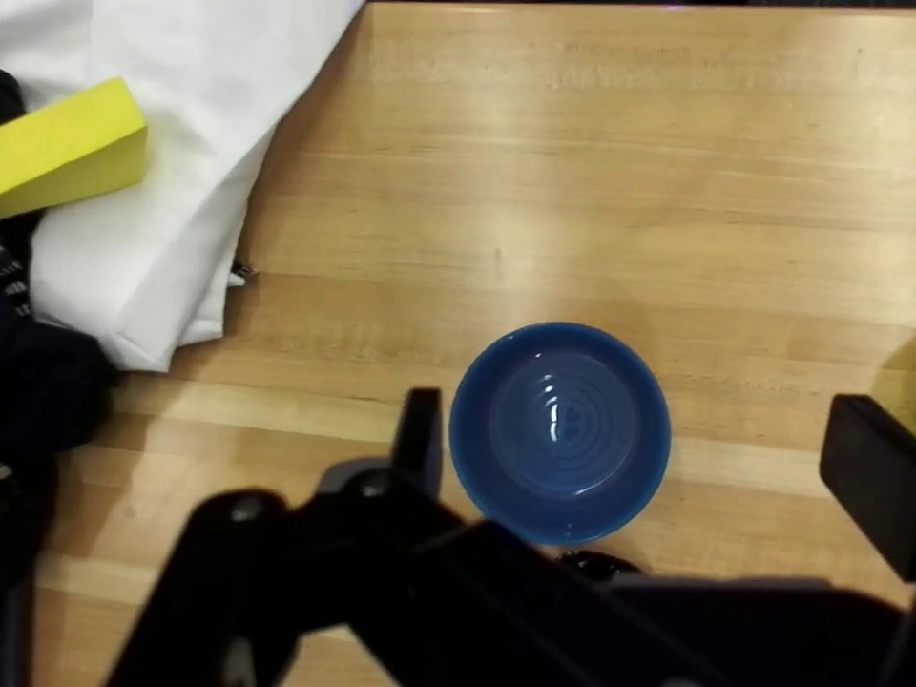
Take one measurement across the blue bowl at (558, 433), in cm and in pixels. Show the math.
Real size ≈ 12.0 cm
Edge pixels: (462, 377), (657, 488)
Size in the image = √((657 − 462)² + (488 − 377)²) = 224 px
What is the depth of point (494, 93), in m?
0.44
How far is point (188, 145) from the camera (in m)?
0.45
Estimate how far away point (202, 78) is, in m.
0.45
